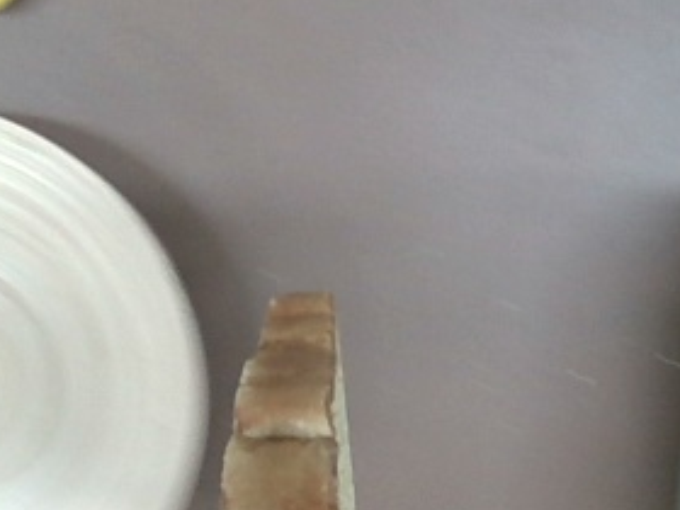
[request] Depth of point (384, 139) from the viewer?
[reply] Maybe 51.2 centimeters.
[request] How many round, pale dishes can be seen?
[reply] Just one
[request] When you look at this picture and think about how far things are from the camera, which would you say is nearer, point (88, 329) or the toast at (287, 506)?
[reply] Closer: the toast at (287, 506)
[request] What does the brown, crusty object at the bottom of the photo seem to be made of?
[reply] It seems to be made of bread.
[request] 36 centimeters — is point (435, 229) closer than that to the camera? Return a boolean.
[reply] False
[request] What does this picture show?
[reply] A piece of bread with a brown crust is seen from above near a pale round plate on a greyish surface, with a small bit of something yellow in the top left corner.
